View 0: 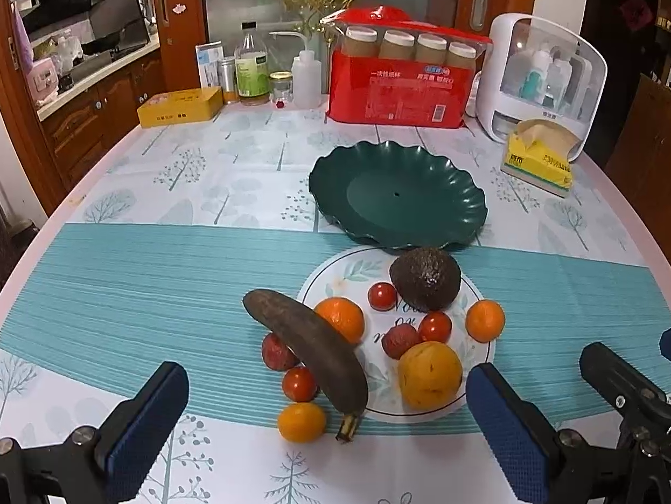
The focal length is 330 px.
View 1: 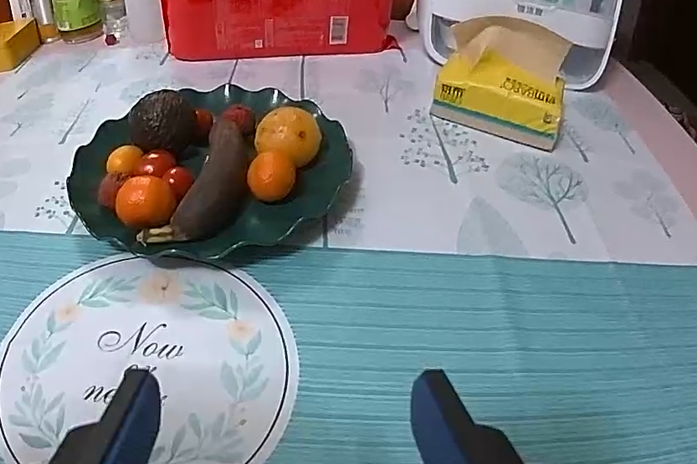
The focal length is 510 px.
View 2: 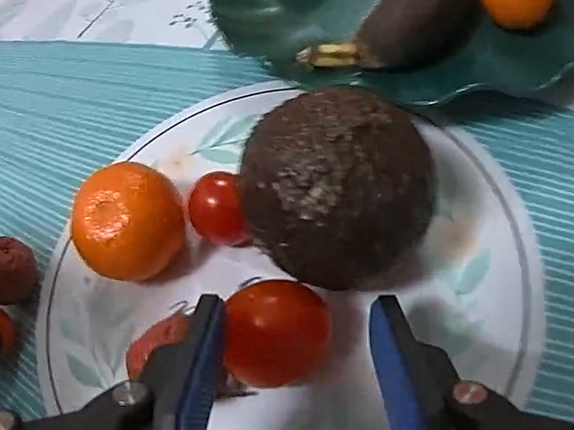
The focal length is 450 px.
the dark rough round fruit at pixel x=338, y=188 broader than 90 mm No.
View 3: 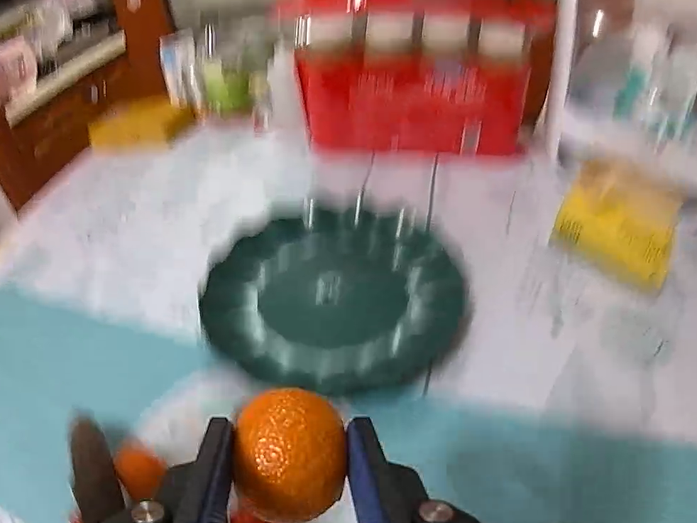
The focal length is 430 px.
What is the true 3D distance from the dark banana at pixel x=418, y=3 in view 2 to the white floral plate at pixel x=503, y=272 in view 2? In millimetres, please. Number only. 120
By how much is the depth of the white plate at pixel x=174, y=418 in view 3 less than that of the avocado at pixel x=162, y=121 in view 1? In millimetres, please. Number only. 65
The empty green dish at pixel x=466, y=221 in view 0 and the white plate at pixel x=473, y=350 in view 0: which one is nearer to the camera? white plate
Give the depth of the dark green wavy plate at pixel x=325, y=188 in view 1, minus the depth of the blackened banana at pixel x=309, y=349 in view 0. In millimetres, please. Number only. 159
